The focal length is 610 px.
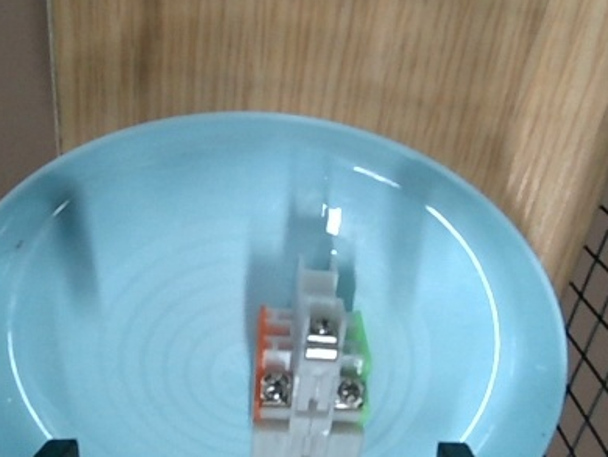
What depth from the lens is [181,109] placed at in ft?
0.528

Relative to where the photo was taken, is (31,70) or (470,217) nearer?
(470,217)

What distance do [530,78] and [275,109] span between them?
6.7cm

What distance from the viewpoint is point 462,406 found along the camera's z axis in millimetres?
200

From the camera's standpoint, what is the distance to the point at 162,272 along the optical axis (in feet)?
0.587

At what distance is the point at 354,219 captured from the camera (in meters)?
0.169

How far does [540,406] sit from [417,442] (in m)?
0.047

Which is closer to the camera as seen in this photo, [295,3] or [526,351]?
[295,3]

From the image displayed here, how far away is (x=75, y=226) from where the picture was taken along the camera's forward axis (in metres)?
0.169

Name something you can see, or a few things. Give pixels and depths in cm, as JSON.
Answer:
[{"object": "button", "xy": [303, 404], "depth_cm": 15.3}, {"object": "plate", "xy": [105, 334], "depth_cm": 19.0}]

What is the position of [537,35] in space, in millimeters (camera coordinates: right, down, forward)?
(59, -49, 155)

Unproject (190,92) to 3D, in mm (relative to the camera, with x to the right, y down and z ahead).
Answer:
(-30, -35, 159)

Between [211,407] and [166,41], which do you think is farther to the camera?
[211,407]

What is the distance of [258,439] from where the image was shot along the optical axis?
0.158 m

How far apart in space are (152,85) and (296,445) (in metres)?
0.102

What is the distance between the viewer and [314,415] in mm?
155

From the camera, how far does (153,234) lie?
6.79 inches

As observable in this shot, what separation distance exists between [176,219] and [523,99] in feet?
0.326
